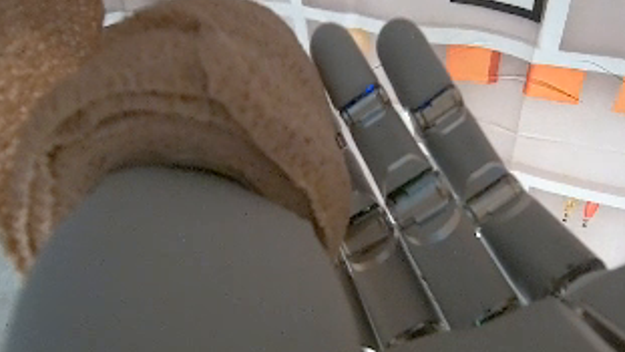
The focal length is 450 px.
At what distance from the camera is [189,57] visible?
7.1 centimetres

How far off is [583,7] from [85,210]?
1.731 ft

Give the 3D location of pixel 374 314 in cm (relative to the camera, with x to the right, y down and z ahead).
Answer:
(1.6, 3.1, 10.6)

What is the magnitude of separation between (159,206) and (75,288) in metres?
0.01

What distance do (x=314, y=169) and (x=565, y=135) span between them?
55.6 cm

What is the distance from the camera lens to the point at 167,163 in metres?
0.07

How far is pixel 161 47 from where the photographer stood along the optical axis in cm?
7.1

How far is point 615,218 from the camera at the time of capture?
1.825 feet

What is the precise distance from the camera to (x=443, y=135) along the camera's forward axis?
119mm

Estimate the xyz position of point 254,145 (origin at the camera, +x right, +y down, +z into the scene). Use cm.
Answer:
(-0.9, -0.4, 7.2)

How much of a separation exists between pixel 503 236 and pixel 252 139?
6.7 cm

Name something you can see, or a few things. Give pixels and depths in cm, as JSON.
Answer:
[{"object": "wrap", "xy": [151, 97], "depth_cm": 7.0}]

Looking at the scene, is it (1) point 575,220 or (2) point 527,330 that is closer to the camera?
(2) point 527,330

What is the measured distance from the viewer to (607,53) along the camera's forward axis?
46.6cm

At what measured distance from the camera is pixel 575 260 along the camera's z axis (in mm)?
94

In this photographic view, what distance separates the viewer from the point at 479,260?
0.10m

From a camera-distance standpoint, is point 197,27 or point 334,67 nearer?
point 197,27

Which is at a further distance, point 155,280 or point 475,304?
point 475,304
